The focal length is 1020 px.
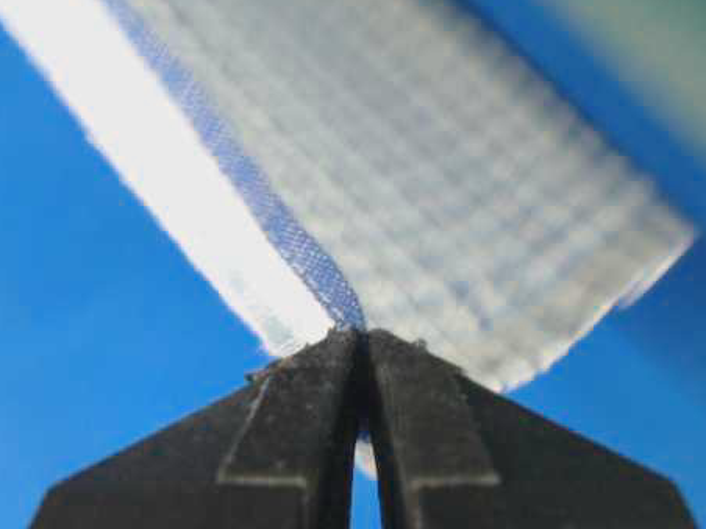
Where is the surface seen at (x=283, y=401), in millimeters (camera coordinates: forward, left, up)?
(111, 8, -15)

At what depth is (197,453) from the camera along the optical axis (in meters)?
0.094

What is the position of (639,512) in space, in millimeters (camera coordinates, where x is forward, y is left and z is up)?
(82, -23, -20)

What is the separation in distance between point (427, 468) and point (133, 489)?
27 mm

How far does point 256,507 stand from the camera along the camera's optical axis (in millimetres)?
82

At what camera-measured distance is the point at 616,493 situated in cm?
8.5

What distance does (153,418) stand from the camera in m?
0.337

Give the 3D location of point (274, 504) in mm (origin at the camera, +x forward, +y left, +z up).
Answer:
(83, 6, -20)

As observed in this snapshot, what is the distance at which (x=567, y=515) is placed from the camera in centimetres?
8.1

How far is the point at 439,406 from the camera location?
11.1cm

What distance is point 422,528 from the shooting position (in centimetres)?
8.6

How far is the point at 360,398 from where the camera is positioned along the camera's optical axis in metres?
0.143

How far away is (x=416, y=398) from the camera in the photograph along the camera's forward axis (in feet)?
0.374
